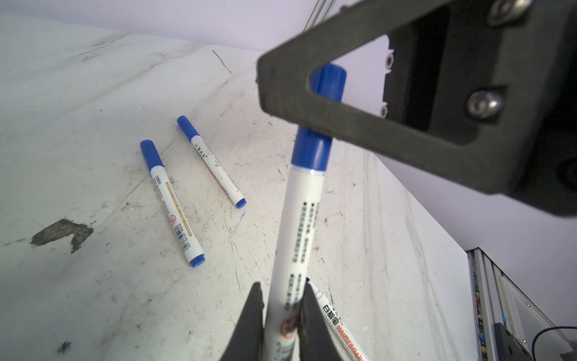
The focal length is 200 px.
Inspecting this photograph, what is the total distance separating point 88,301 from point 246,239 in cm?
13.1

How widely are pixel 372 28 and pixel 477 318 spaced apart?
0.550 m

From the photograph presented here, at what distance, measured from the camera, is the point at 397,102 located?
0.091m

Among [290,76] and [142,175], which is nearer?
[290,76]

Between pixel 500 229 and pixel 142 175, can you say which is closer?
pixel 142 175

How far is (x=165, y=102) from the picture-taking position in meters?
0.278

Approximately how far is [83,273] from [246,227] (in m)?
0.138

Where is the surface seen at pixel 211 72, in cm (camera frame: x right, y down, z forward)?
(-14.1, -18.5, 37.2)

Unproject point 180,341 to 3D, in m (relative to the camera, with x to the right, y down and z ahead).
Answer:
(-0.083, 0.115, 0.157)

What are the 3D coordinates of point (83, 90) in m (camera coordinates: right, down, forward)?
(-0.232, -0.095, 0.225)

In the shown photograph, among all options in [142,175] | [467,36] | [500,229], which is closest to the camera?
[467,36]

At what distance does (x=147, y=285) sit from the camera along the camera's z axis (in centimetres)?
16.4

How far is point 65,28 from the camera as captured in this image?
0.256 meters

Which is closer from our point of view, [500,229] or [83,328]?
[83,328]

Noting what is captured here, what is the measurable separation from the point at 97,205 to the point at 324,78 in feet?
0.705

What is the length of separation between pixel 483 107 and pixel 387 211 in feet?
1.339

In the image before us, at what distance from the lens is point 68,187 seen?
0.171 meters

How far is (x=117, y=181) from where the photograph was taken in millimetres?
194

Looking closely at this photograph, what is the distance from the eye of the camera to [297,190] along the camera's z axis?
69 mm

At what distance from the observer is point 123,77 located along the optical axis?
10.38 inches

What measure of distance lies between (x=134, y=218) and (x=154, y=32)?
12.89 inches

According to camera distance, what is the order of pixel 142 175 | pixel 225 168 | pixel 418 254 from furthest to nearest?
pixel 418 254, pixel 225 168, pixel 142 175

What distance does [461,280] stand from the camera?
0.433 m
